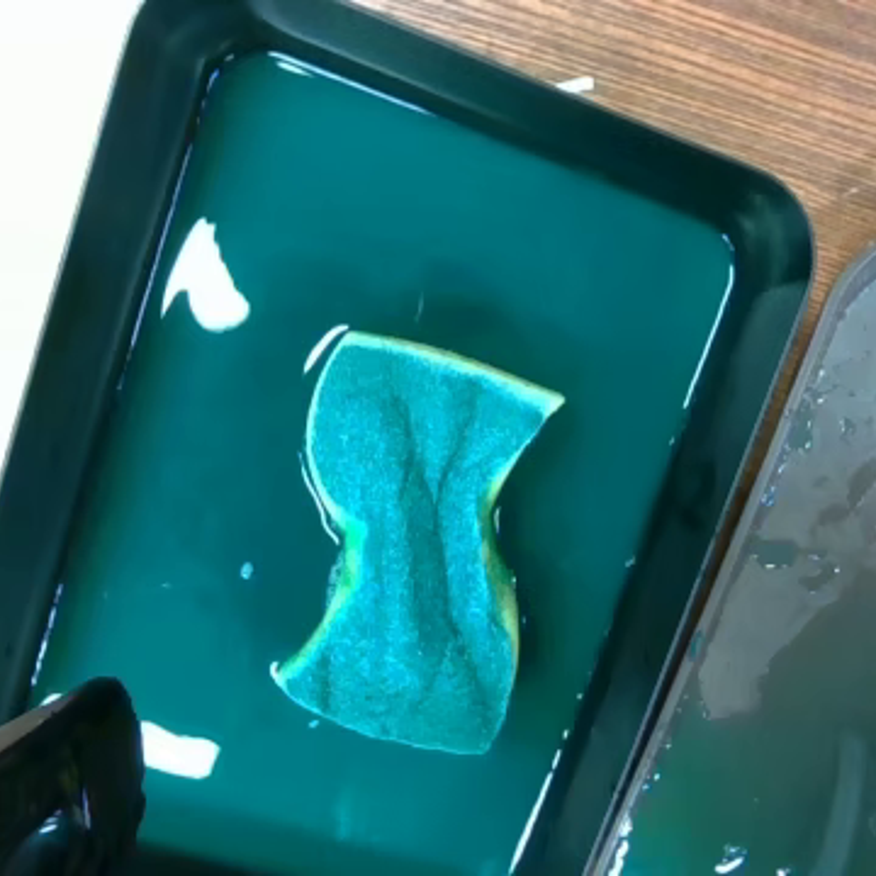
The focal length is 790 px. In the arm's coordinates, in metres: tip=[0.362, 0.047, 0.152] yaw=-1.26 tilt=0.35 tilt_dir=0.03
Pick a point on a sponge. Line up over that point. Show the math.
Sponge: pixel (407, 573)
Going straight down, the gripper lands at: (488, 502)
Offset right in the image ≈ -0.023 m
Offset up in the image ≈ -0.020 m
Image right, in the arm's axes = (cos(yaw), sin(yaw)) = (cos(-1.26), sin(-1.26)) = (0.306, -0.952)
Image up, in the arm's axes = (-sin(yaw), cos(yaw)) = (0.952, 0.306)
Move = offset right × image right + offset up × image up = -0.023 × (0.306, -0.952) + (-0.020) × (0.952, 0.306) = (-0.026, 0.016) m
New position = tip + move = (0.362, 0.047) + (-0.026, 0.016) = (0.336, 0.063) m
Length of the move = √((-0.026)² + 0.016²) = 0.031 m
Lined up to begin with (within 0.02 m)? 0.031 ≥ 0.02, so no
